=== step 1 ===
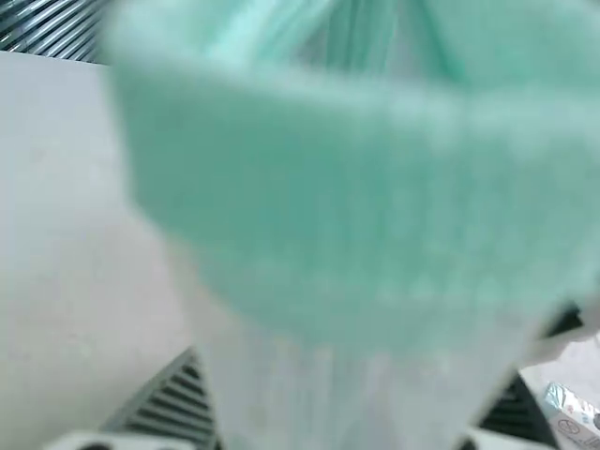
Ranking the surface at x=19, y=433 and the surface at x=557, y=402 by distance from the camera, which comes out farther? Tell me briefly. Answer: Looks like the surface at x=557, y=402.
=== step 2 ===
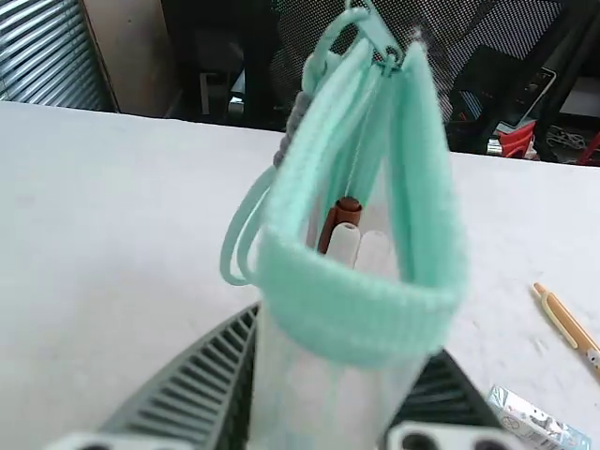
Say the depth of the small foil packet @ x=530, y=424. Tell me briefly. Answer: It's roughly 255 mm from the lens.
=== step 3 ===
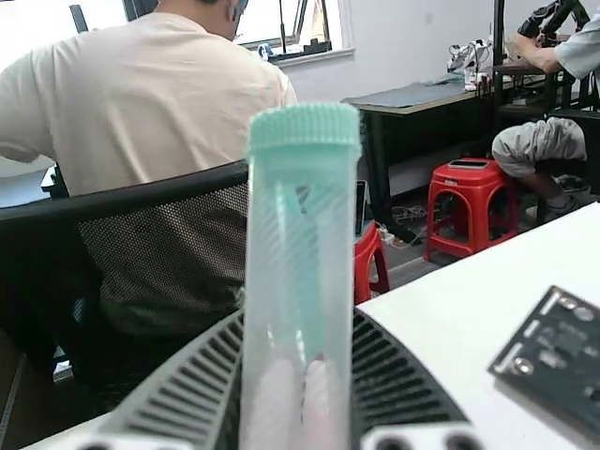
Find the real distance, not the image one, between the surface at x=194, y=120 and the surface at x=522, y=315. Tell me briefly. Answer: Looks like 493 mm.
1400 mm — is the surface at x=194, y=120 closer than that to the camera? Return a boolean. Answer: true
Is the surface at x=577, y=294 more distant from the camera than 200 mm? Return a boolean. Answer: true
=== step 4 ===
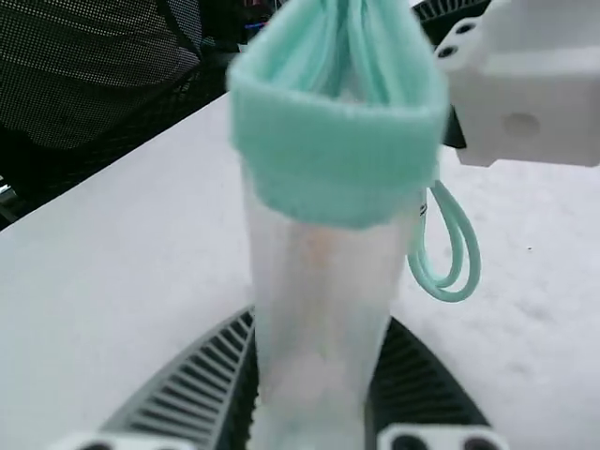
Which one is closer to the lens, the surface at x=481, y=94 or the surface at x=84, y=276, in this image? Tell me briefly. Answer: The surface at x=481, y=94, it seems.
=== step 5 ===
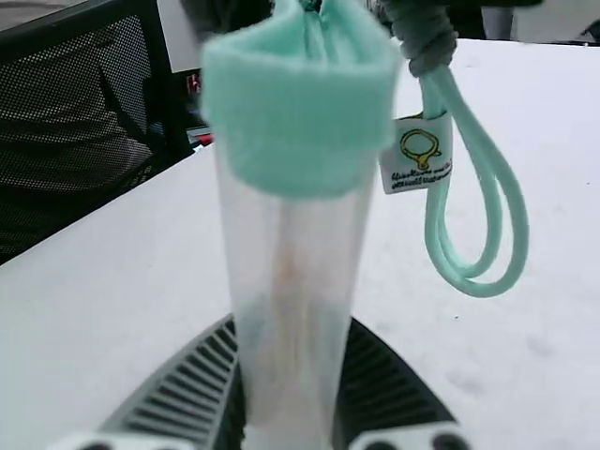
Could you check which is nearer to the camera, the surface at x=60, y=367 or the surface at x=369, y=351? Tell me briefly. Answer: The surface at x=369, y=351 sits closer.
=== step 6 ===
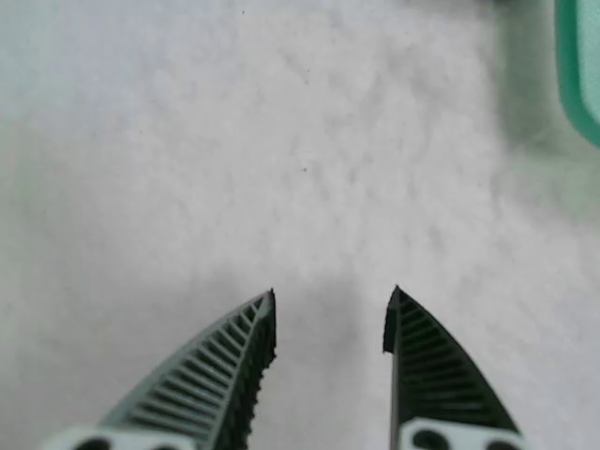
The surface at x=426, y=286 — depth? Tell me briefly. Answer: It's 139 mm away.
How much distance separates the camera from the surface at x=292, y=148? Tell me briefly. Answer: Depth: 146 mm.
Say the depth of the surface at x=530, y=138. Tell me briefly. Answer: Approximately 141 mm.
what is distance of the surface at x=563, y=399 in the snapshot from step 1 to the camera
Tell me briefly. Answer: Depth: 229 mm.
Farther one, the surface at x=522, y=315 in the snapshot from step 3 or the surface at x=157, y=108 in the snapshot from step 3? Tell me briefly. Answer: The surface at x=157, y=108 in the snapshot from step 3 is further away.
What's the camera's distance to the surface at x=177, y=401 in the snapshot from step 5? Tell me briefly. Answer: Roughly 113 mm from the viewpoint.
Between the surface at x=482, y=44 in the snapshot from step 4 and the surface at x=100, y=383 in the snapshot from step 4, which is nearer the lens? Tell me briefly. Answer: The surface at x=482, y=44 in the snapshot from step 4, it seems.
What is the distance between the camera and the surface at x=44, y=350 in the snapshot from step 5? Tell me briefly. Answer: The depth is 285 mm.
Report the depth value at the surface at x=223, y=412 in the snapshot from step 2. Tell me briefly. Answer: 115 mm.
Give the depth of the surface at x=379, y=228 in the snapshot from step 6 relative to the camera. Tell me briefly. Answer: Depth: 141 mm.
